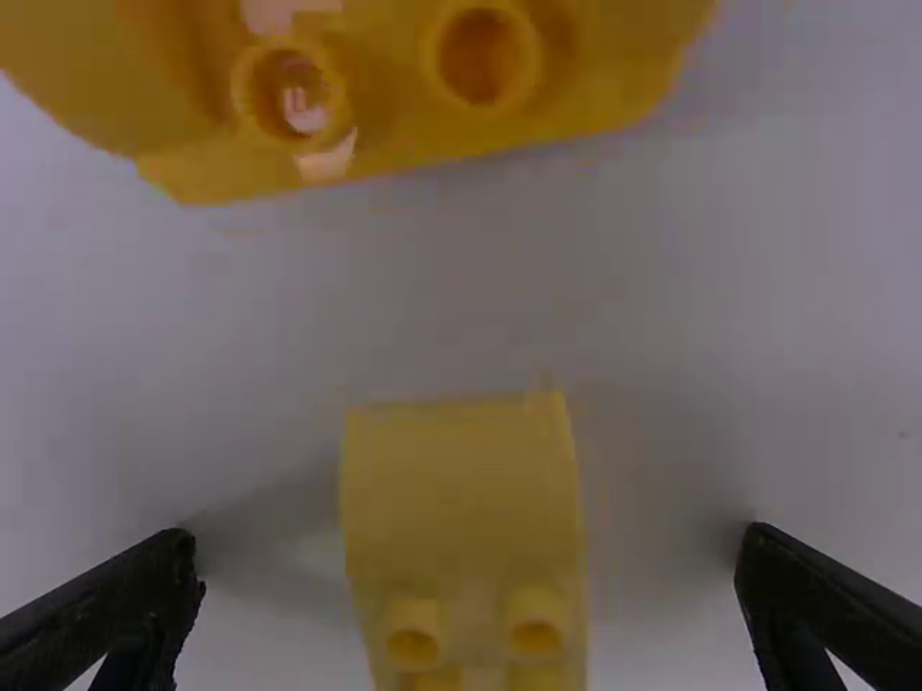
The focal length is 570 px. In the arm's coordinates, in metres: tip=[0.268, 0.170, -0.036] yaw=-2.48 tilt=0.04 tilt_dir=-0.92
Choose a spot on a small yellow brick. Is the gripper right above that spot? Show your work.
Small yellow brick: at (466, 506)
Where the gripper would land: (466, 559)
Gap right in the picture: about 0.000 m
Gap up in the picture: about 0.024 m
Picture right, in the arm's axes = (cos(yaw), sin(yaw)) = (cos(-2.48), sin(-2.48)) = (-0.789, -0.614)
Picture up, in the arm's axes = (-sin(yaw), cos(yaw)) = (0.614, -0.789)
Move = gap right * picture right + gap up * picture up = 0.000 * (-0.789, -0.614) + 0.024 * (0.614, -0.789) = (0.015, -0.019) m
New position = tip + move = (0.268, 0.170) + (0.015, -0.019) = (0.283, 0.151) m
Distance to move = sqrt(0.015^2 + (-0.019)^2) = 0.024 m
Lined up (within 0.02 m)? 0.024 >= 0.02, so no
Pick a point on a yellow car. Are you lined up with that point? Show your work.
Yellow car: at (389, 85)
Where the gripper would land: (466, 559)
Gap right in the picture: about -0.006 m
Gap up in the picture: about 0.072 m
Picture right, in the arm's axes = (cos(yaw), sin(yaw)) = (cos(-2.48), sin(-2.48)) = (-0.789, -0.614)
Picture up, in the arm's axes = (-sin(yaw), cos(yaw)) = (0.614, -0.789)
Move = gap right * picture right + gap up * picture up = -0.006 * (-0.789, -0.614) + 0.072 * (0.614, -0.789) = (0.049, -0.053) m
New position = tip + move = (0.268, 0.170) + (0.049, -0.053) = (0.317, 0.117) m
Distance to move = sqrt(0.049^2 + (-0.053)^2) = 0.072 m
Lined up (within 0.02 m)? 0.072 >= 0.02, so no
